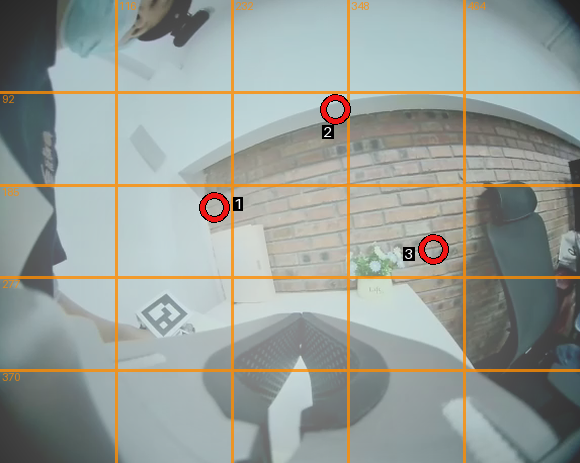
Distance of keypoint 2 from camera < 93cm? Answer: Yes.
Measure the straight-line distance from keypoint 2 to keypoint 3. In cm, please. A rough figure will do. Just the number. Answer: 62
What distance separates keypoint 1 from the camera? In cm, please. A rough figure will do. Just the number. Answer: 77
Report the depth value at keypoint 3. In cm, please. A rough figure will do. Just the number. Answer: 44
